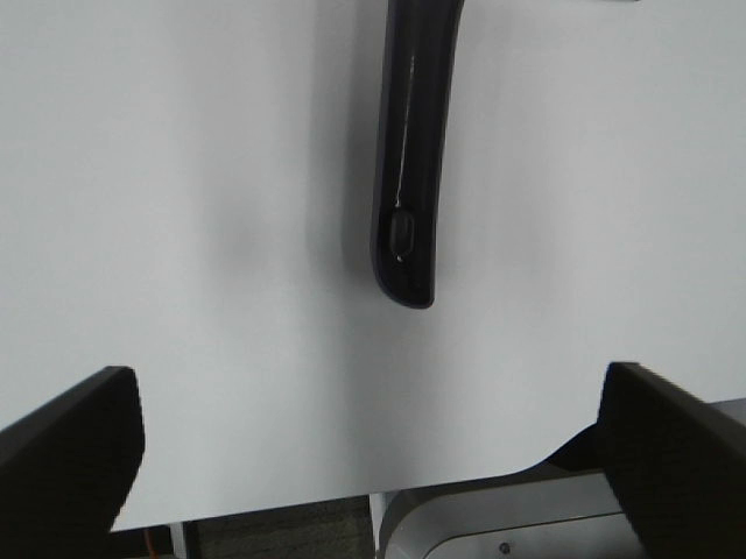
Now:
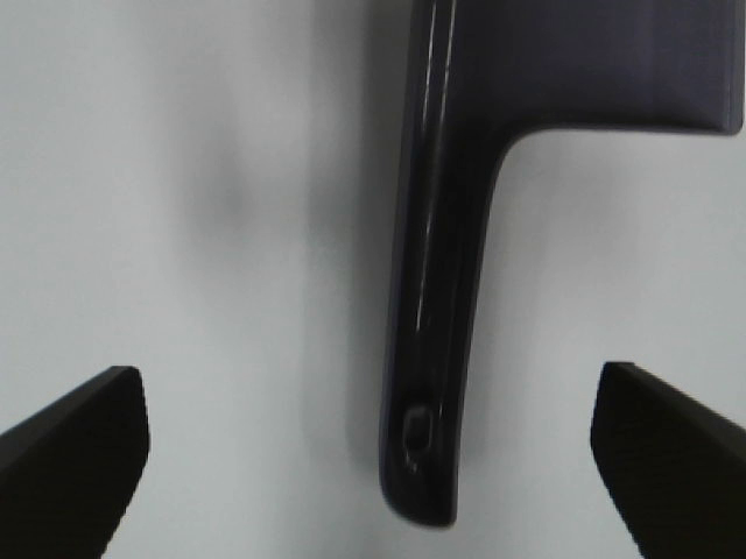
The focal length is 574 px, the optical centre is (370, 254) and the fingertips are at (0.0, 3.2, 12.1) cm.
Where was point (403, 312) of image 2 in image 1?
[390, 141]
